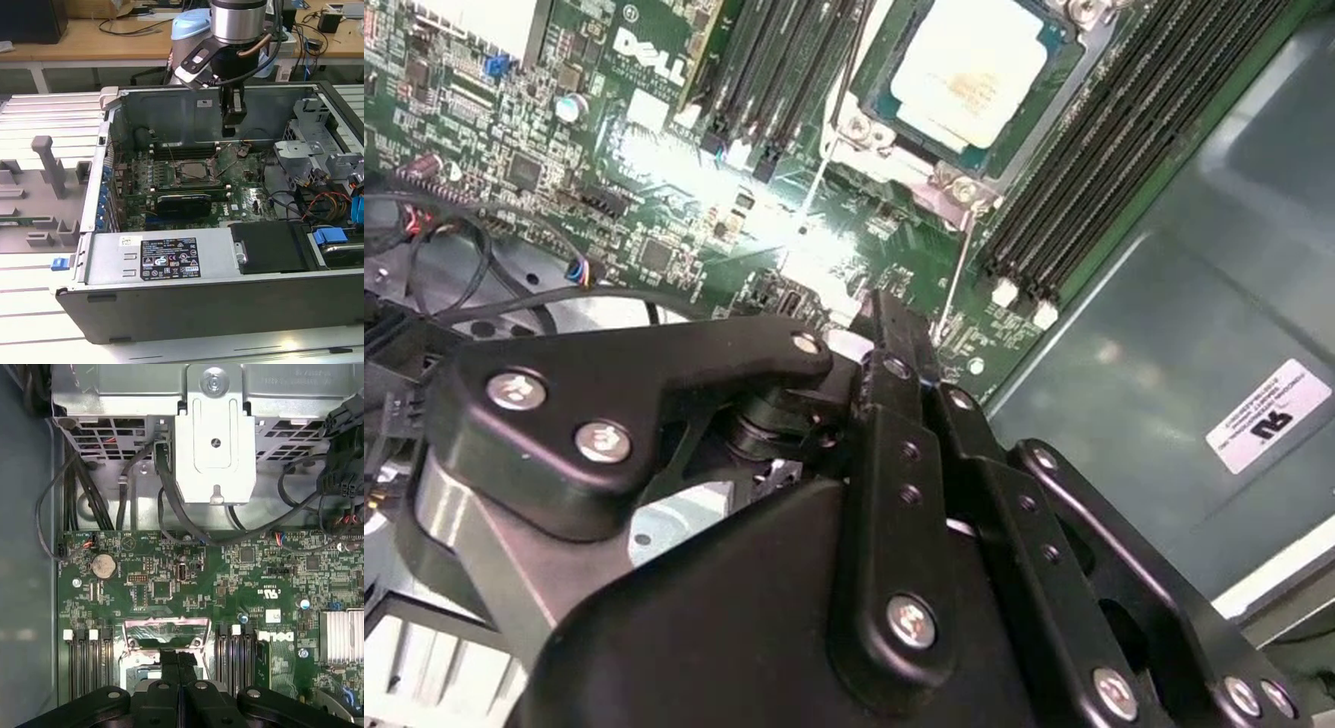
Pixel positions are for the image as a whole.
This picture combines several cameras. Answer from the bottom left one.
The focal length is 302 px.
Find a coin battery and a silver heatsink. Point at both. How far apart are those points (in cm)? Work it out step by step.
Coin battery: at (102, 564), depth ≈ 25.2 cm
Silver heatsink: at (350, 635), depth ≈ 25.4 cm
Offset across the image ≈ 22.0 cm
Depth offset = 25.4 − 25.2 = 0.2 cm
Distance = √(offset across the image² + depth offset²) = √(22.0² + 0.2²) = 22.0 cm
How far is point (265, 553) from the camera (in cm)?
26.2
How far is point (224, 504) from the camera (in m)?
0.19
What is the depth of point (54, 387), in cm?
17.8
